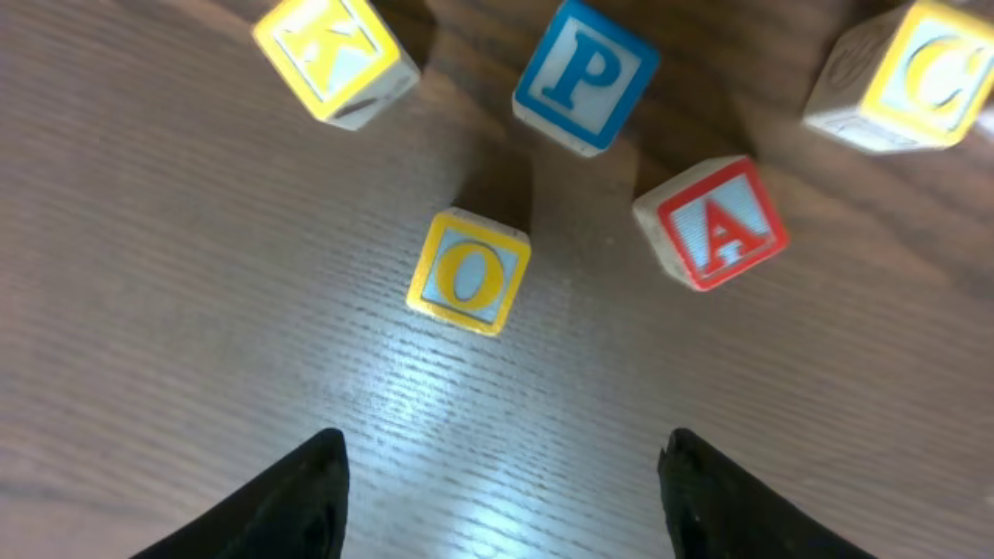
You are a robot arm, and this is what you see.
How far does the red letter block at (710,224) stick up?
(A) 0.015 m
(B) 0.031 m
(B)
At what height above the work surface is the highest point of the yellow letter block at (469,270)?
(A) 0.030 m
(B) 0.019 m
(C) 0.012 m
(A)
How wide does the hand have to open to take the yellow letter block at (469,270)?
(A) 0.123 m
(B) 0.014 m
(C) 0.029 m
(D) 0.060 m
(C)
